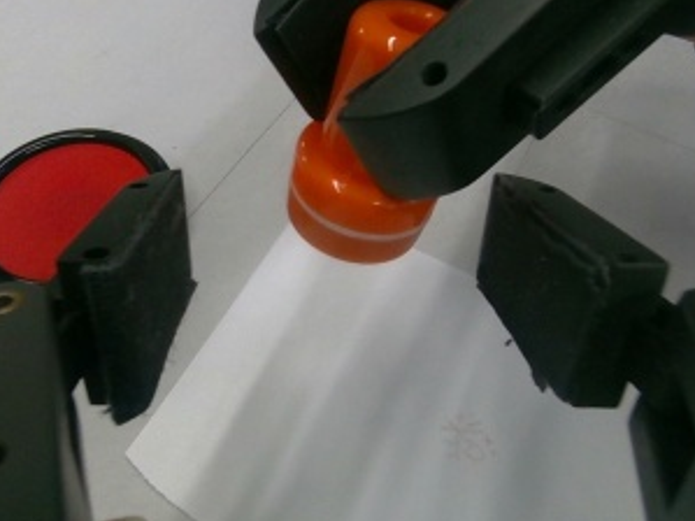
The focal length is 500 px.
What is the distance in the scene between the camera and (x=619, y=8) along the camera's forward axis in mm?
64

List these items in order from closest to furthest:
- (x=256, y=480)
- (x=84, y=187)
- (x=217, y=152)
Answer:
(x=256, y=480)
(x=84, y=187)
(x=217, y=152)

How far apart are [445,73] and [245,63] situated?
0.177 metres

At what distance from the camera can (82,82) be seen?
20.1cm

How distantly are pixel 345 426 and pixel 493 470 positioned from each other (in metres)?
0.041

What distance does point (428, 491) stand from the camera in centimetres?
13.5

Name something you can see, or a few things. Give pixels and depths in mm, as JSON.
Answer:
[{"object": "small white paper sheet", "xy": [356, 396], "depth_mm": 146}]

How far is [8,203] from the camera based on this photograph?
0.502 ft

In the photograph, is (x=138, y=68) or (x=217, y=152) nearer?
(x=217, y=152)

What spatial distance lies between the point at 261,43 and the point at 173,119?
137 millimetres

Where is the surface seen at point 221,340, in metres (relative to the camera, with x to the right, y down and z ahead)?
(-0.038, 0.024, 0.150)

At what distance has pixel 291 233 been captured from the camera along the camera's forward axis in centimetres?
17.2

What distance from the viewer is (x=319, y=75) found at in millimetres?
78

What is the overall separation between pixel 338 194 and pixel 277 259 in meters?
0.091

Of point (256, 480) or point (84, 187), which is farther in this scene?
point (84, 187)

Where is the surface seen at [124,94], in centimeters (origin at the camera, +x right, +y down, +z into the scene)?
(-9.2, -6.9, 19.9)

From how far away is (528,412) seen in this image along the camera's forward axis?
0.488 ft

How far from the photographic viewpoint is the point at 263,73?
0.697 feet
